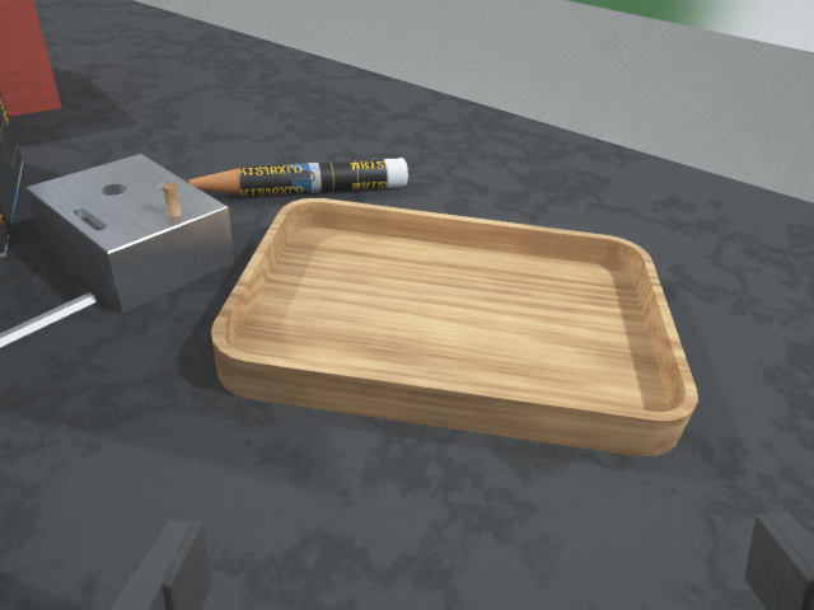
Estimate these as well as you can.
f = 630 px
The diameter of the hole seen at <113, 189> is 1.1 cm.
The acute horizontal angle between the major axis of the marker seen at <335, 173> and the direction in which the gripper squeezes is 16°.
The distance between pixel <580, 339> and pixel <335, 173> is 17.8 cm.
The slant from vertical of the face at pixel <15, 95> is 0°.
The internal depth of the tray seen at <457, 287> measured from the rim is 1.6 cm.
